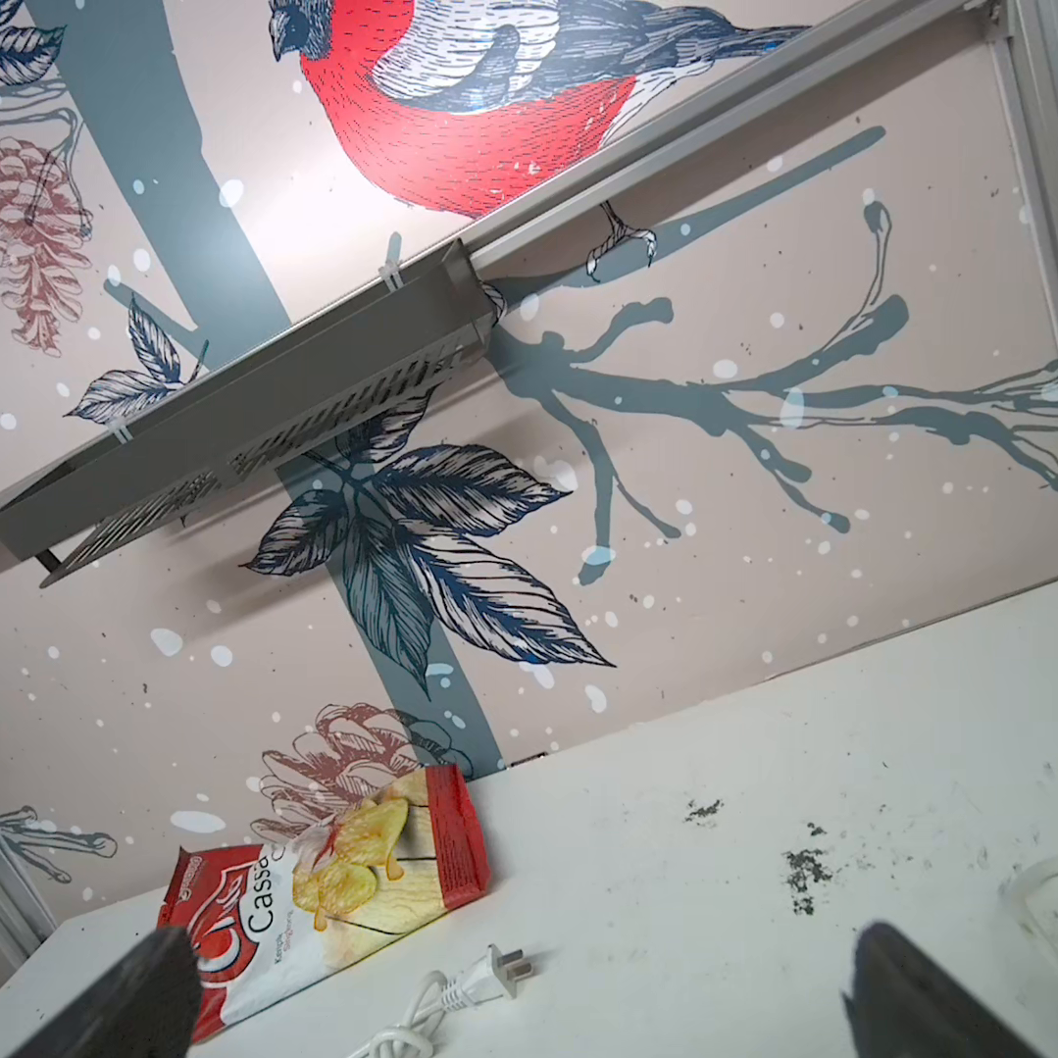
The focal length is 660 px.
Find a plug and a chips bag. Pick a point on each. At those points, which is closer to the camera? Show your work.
Plug: pixel (490, 978), depth ≈ 39.1 cm
Chips bag: pixel (287, 913), depth ≈ 51.2 cm
Comparison: 39.1 < 51.2
Closer to the camera: plug
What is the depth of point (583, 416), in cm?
58.4
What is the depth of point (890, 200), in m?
0.501
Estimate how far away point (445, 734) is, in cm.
68.5
